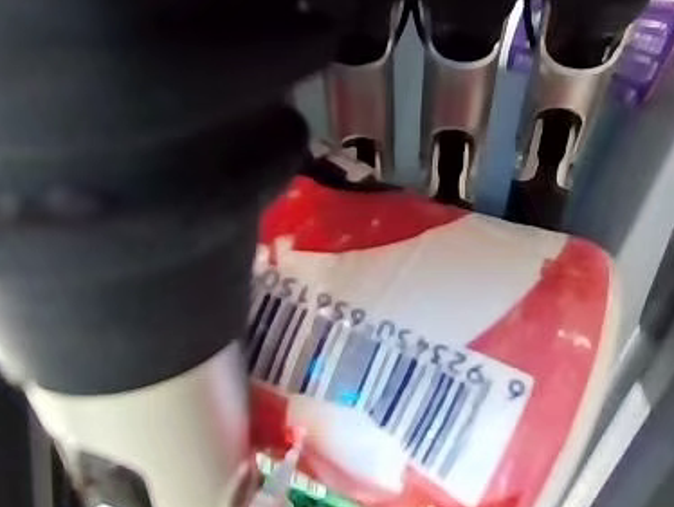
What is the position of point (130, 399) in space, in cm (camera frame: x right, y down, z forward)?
(-2.7, 1.9, 7.3)

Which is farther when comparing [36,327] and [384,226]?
[384,226]

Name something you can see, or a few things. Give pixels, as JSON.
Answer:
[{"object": "purple cap", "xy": [662, 36]}]

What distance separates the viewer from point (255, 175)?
6.2 cm

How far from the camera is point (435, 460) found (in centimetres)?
8.5

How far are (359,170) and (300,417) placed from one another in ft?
0.161

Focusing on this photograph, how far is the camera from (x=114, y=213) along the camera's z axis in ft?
0.182

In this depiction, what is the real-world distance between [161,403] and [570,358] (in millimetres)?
61

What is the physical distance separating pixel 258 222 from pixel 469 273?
0.042m

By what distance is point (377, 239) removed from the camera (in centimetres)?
9.9

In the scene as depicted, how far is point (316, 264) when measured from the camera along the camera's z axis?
9.9 centimetres

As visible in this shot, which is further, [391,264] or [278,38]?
[391,264]

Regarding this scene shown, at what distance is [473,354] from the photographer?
8.7 centimetres

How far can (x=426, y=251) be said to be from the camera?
96 millimetres

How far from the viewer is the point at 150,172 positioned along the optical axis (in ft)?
0.181

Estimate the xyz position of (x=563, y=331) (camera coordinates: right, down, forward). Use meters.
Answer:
(0.036, 0.012, 0.085)

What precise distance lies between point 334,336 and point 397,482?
25 millimetres
